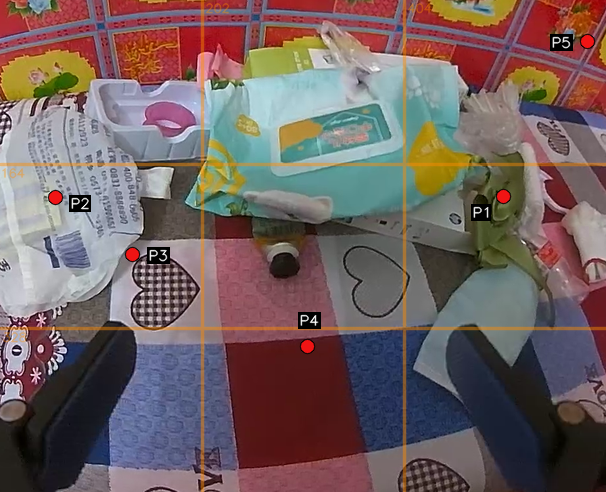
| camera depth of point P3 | 27 cm |
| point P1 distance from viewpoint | 29 cm |
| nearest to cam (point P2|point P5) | Point P2 |
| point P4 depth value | 25 cm |
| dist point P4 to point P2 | 20 cm |
